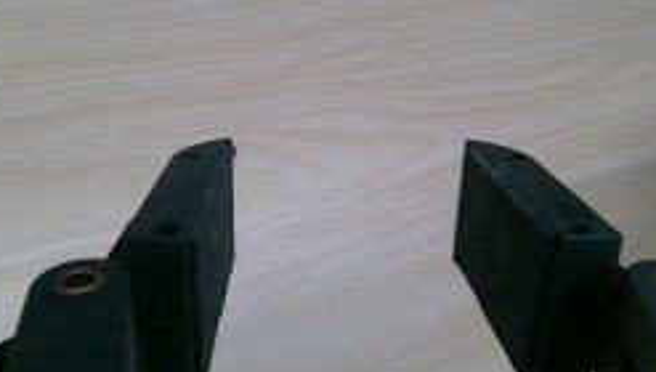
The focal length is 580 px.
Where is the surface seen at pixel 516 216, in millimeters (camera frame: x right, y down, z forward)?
(29, 5, 88)

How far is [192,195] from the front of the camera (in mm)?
90

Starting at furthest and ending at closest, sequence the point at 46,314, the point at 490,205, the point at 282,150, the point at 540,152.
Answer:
1. the point at 540,152
2. the point at 282,150
3. the point at 490,205
4. the point at 46,314

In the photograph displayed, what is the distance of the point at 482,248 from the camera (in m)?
0.103

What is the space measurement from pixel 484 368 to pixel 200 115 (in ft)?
0.481

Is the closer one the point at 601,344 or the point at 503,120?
the point at 601,344

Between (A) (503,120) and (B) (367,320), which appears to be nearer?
(B) (367,320)

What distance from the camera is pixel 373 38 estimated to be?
296 mm

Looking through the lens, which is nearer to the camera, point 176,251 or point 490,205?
point 176,251

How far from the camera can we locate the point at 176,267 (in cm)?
7.8

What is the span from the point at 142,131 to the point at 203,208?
0.153 meters

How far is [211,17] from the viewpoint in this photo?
0.920ft

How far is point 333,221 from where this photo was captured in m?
0.220

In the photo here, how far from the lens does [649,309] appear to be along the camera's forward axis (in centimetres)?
6.7

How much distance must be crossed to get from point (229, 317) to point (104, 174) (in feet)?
0.241

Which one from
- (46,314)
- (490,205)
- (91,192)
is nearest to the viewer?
(46,314)

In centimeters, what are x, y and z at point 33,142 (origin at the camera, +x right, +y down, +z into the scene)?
(-11.1, -1.7, 21.4)

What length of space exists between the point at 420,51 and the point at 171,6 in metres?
0.127

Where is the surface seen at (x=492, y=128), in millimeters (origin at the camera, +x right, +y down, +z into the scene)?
(77, -27, 273)

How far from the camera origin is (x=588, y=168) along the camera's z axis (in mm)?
271

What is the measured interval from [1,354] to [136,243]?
0.021m

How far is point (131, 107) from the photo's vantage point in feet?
0.769

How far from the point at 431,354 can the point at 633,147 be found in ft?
0.544
